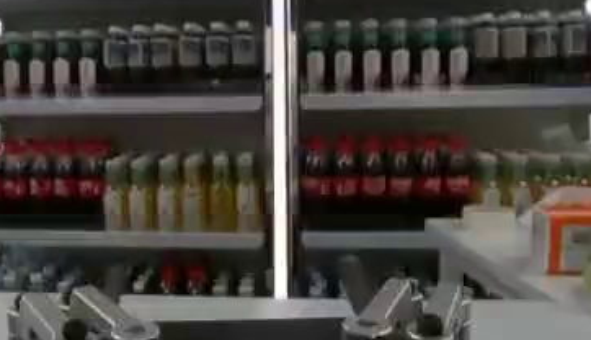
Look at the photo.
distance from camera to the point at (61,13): 1.64 m
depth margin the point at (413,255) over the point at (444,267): 0.36 m
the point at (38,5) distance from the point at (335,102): 0.95 m
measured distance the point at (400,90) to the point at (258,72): 0.37 m
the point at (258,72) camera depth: 1.46 m
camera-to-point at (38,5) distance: 1.56 m
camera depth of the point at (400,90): 1.45 m
